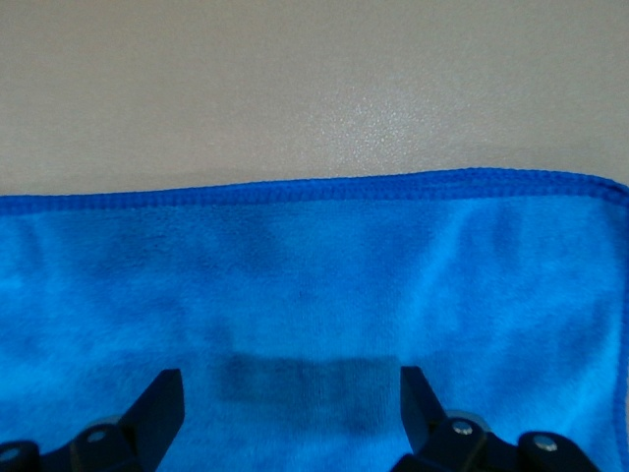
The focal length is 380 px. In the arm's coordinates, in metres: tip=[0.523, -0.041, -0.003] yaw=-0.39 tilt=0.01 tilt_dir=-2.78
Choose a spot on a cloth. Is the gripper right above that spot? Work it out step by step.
Cloth: pixel (314, 265)
Spot straight below the gripper: (291, 376)
Error right in the image ≈ 0.010 m
Error up in the image ≈ 0.049 m
Image right, in the arm's axes = (cos(yaw), sin(yaw)) = (cos(-0.39), sin(-0.39)) = (0.925, -0.380)
Image up, in the arm's axes = (-sin(yaw), cos(yaw)) = (0.380, 0.925)
Move = error right * image right + error up * image up = 0.010 * (0.925, -0.380) + 0.049 * (0.380, 0.925) = (0.028, 0.042) m
Target = tip + move = (0.523, -0.041) + (0.028, 0.042) = (0.551, 0.001) m
Length of the move = sqrt(0.028^2 + 0.042^2) = 0.050 m
Lined up (within 0.02 m)? 0.050 >= 0.02, so no
